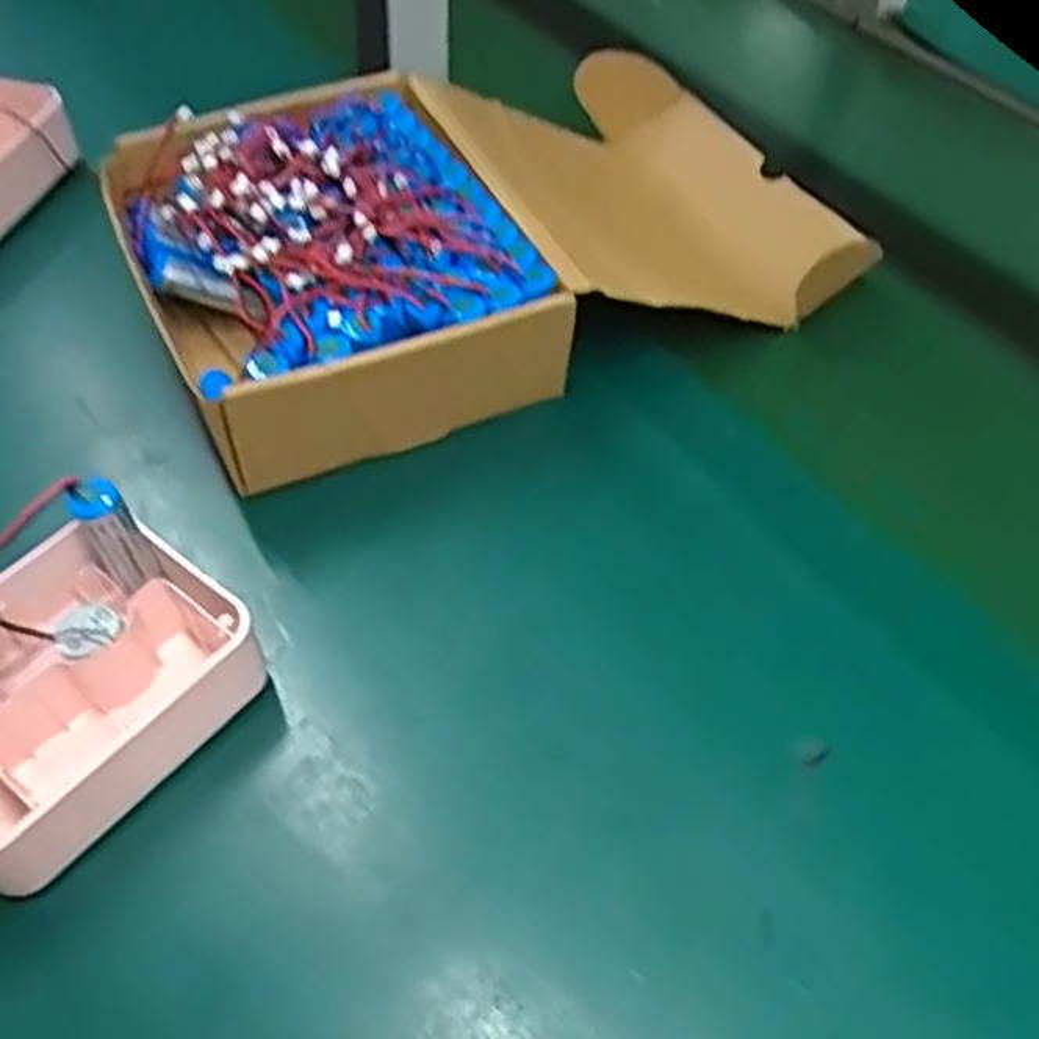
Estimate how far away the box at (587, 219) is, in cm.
57.0
